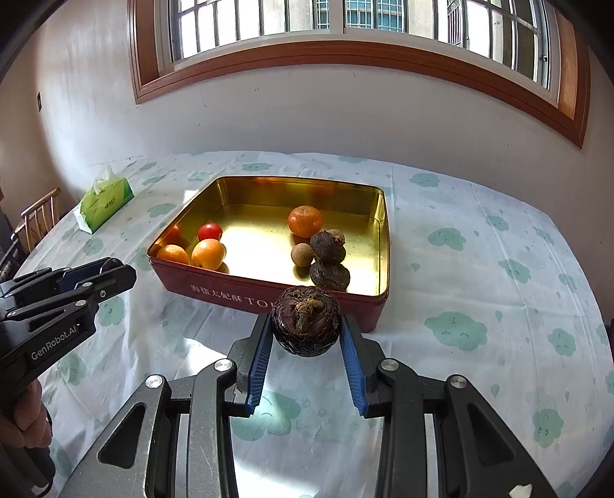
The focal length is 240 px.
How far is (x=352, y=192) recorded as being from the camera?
0.295m

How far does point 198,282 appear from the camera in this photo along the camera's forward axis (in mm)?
201

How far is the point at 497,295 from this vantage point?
0.210m

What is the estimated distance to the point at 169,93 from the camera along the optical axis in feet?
1.872

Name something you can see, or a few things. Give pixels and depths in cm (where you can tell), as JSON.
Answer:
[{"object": "wrinkled dark brown fruit", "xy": [306, 321], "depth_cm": 10.7}, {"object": "wooden chair", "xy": [38, 218]}]

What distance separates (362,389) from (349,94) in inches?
24.10

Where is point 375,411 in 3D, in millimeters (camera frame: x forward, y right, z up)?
(63, 23, -49)

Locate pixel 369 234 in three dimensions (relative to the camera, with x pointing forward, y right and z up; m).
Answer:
(0.290, 0.080, 0.033)

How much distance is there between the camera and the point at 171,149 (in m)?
0.734

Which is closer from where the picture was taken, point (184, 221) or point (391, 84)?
point (184, 221)

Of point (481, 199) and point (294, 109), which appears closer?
point (481, 199)

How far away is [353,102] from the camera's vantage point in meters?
0.484

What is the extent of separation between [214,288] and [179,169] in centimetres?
45.2

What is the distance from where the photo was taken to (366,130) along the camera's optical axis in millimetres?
523

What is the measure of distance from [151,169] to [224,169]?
0.278 meters

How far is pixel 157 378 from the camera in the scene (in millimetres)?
64

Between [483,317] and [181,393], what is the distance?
10.42 inches

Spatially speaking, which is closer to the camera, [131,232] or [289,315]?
[289,315]
